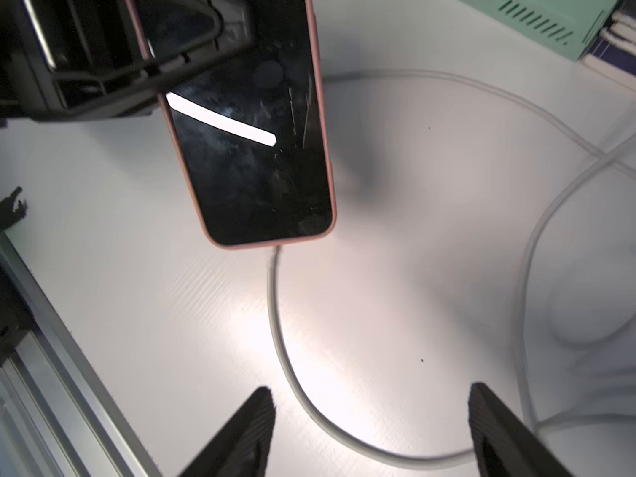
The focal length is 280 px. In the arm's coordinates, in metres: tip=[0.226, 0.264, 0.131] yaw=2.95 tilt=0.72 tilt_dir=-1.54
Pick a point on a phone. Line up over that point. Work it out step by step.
Phone: at (245, 113)
Going straight down, the gripper lands at: (392, 344)
Offset right in the image ≈ -0.052 m
Offset up in the image ≈ 0.102 m
Image right, in the arm's axes = (cos(yaw), sin(yaw)) = (cos(2.95), sin(2.95)) = (-0.982, 0.190)
Image up, in the arm's axes = (-sin(yaw), cos(yaw)) = (-0.190, -0.982)
Move = offset right × image right + offset up × image up = -0.052 × (-0.982, 0.190) + 0.102 × (-0.190, -0.982) = (0.032, -0.110) m
Target = tip + move = (0.226, 0.264) + (0.032, -0.110) = (0.258, 0.154) m
Length of the move = √(0.032² + (-0.110)²) = 0.115 m
Lined up already (within 0.02 m)? 0.115 ≥ 0.02, so no
